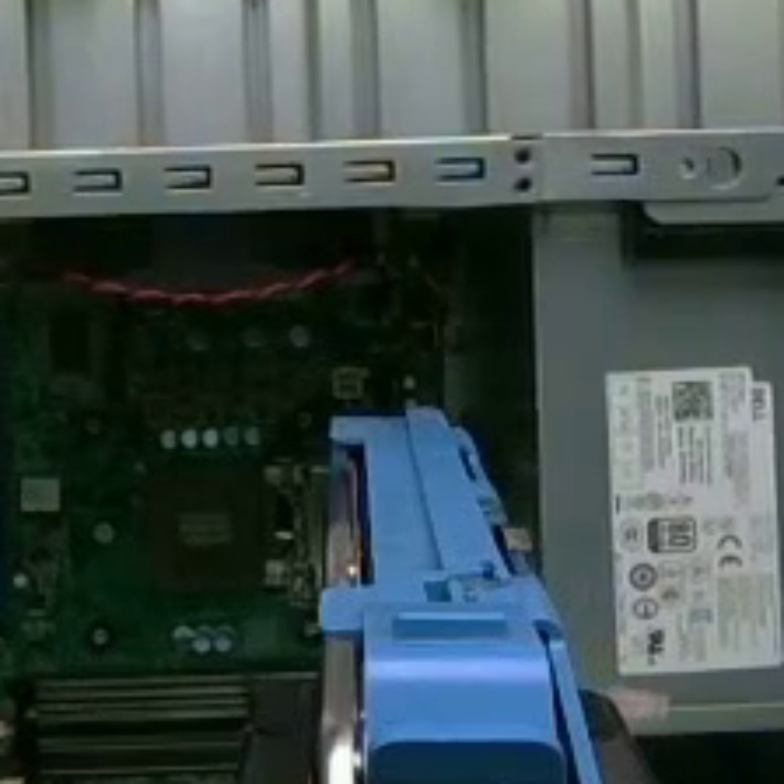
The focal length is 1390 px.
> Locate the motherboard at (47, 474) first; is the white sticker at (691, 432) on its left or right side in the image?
right
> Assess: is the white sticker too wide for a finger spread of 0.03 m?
Yes
